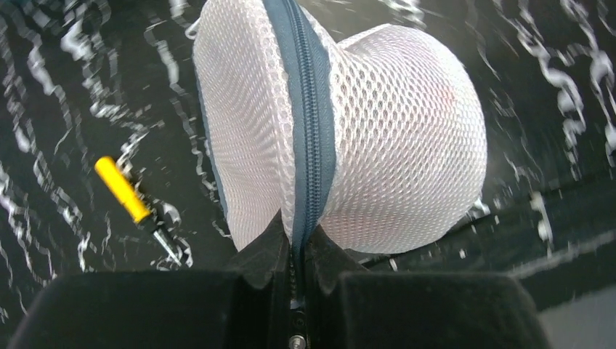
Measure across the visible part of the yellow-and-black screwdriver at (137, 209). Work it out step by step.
Actual size ≈ 14.7 cm
Edges: (99, 158), (178, 264)
Apparent size = √((178 - 99)² + (264 - 158)²) = 132 px
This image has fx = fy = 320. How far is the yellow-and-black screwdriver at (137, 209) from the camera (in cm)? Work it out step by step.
Depth = focal length · actual size / apparent size = 320 · 14.7 / 132 = 35.6 cm
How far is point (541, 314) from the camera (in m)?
0.347
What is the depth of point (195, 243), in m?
0.361
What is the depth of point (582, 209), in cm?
33.8
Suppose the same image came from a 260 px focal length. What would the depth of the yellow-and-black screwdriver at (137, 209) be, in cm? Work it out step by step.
Depth = focal length · actual size / apparent size = 260 · 14.7 / 132 = 29.0 cm
